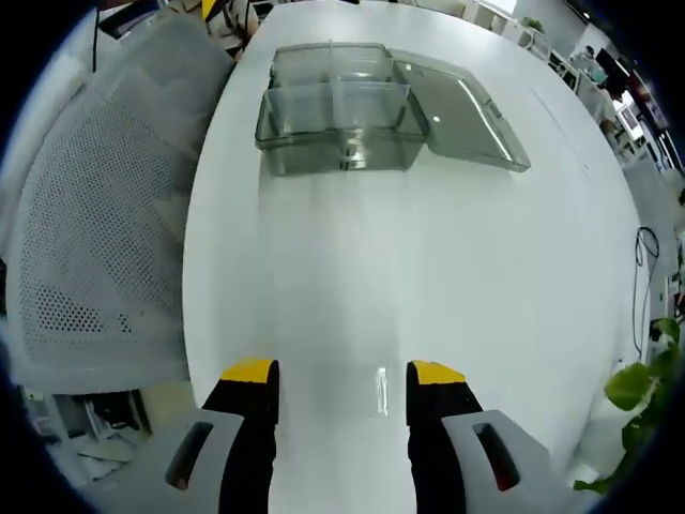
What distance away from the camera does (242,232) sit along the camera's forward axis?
0.512ft

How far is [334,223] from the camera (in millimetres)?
159

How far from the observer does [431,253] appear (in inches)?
6.14

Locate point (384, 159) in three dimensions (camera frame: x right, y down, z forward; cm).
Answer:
(3.0, -7.5, 15.1)

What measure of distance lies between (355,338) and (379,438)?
81 millimetres

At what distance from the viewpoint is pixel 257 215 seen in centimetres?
15.9

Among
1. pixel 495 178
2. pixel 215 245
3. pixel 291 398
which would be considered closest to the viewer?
pixel 291 398

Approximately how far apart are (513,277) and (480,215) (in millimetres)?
61

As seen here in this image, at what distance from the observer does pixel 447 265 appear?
154mm

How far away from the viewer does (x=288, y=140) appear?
12.1 cm

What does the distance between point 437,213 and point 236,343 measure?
0.581 ft

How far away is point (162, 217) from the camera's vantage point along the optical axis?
6.00 inches

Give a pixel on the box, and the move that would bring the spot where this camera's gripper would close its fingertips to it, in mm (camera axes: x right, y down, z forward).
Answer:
(344, 118), offset (-3, -185, 40)

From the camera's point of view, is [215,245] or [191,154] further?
[191,154]

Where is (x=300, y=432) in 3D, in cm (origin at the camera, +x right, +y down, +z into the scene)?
(-3.0, 12.0, 12.7)

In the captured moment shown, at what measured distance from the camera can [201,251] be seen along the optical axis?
152 mm

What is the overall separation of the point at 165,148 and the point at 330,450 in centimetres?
30.6

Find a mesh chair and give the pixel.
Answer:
(95, 215)

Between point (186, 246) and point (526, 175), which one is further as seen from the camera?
point (526, 175)
